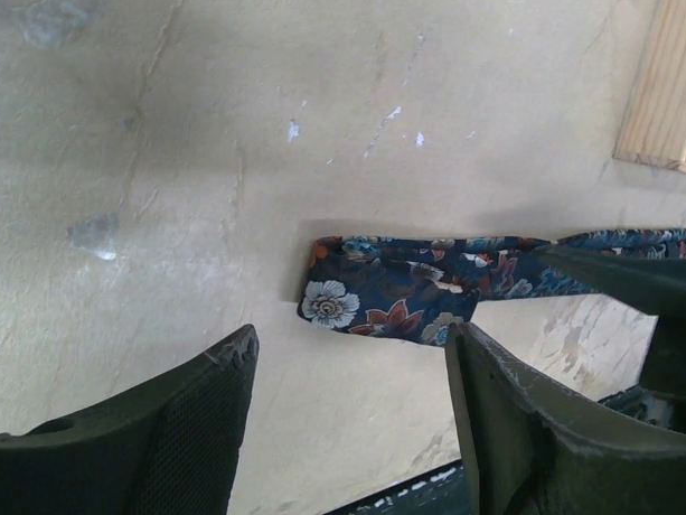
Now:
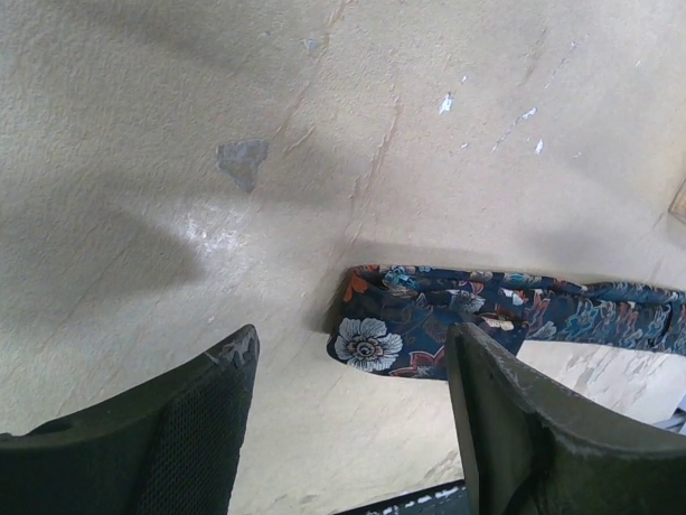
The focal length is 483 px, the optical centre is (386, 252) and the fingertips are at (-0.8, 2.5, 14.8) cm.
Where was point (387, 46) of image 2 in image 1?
[206, 99]
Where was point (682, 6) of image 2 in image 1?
out of view
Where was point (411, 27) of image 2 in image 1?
[226, 76]
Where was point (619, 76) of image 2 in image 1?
[491, 49]
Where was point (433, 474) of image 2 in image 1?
[421, 460]
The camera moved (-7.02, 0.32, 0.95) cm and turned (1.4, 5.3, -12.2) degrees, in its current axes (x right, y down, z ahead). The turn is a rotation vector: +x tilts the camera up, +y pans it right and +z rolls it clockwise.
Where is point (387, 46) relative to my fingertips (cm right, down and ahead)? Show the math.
Same point in image 1: (206, 99)
Lens distortion: small
With the camera's turn undone = (206, 99) rotated by (-1.4, -5.3, 12.2) degrees = (192, 66)
Shift in x = 192 - 387 = -195 px
Pixels from centre = 192 - 386 = -194 px
Depth = (focal length * move right - pixels from centre * move ahead) / shift = (483 * (-7.02) - (-194) * 0.95) / (-195) = (-3390.66 - (-184.3)) / (-195) = -3206.36 / (-195) = 16.4 cm
Right of the camera = (x - centre x) * depth / focal length = (387 - 386) * 16.4 / 483 = 0.0 cm
Down from the camera = (y - centre y) * depth / focal length = (46 - 252) * 16.4 / 483 = -7.0 cm
From the fingertips = (right, down, depth) - fingertips = (0.0, -7.0, 16.4) - (-0.8, 2.5, 14.8) = (0.8, -9.5, 1.6) cm
Between the fingers? no
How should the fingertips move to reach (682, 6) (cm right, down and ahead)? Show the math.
Same point in image 1: out of view, so can't triangulate
Depth ~ 26.1 cm
Right of the camera ~ 16.2 cm
Down from the camera ~ -13.5 cm
From the fingertips = (right, down, depth) - fingertips = (16.2, -13.5, 26.1) - (-0.8, 2.5, 14.8) = (17.0, -16.0, 11.3) cm
Between the fingers? no
